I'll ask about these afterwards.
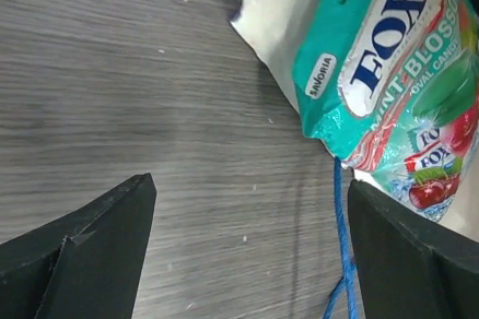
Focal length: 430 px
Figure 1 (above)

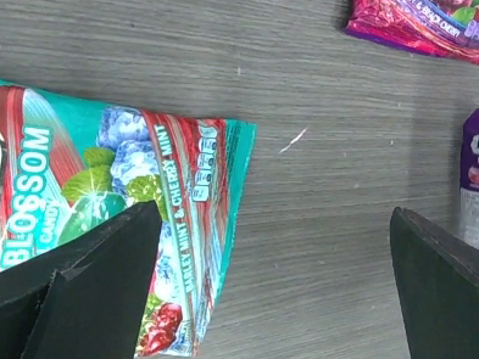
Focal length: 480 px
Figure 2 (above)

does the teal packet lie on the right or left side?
left
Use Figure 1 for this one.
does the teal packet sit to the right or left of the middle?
right
